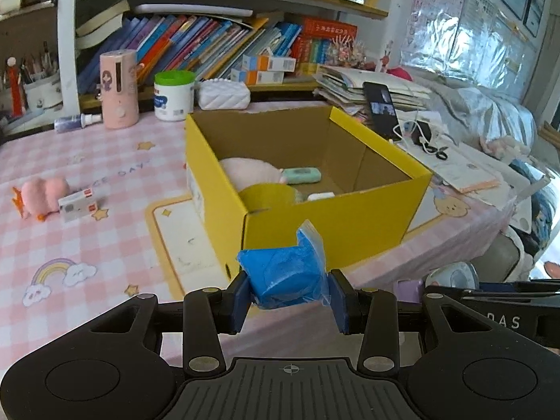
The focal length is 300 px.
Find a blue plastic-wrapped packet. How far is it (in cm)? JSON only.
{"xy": [285, 279], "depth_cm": 13.1}
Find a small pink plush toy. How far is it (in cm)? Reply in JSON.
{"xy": [41, 194], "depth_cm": 28.9}
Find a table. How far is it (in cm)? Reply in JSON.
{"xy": [72, 248], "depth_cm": 28.4}
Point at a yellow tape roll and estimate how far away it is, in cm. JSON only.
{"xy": [267, 194], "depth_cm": 30.7}
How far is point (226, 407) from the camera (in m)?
0.046
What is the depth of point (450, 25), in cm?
133.9
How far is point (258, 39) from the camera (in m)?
0.739
